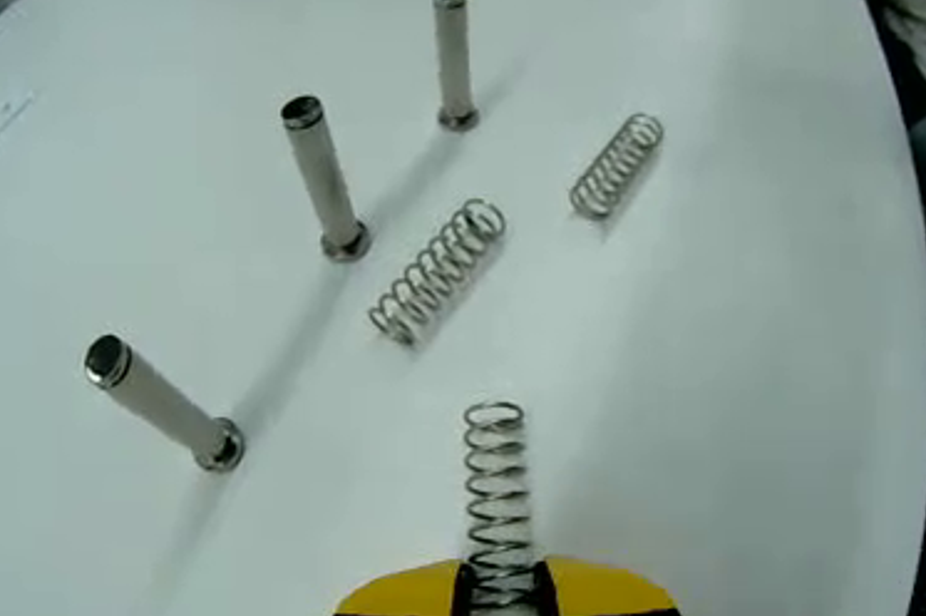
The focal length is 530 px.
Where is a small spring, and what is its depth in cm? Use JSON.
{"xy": [495, 423], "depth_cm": 14.5}
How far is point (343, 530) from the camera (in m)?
0.130
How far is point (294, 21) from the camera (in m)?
0.273
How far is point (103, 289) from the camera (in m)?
0.172
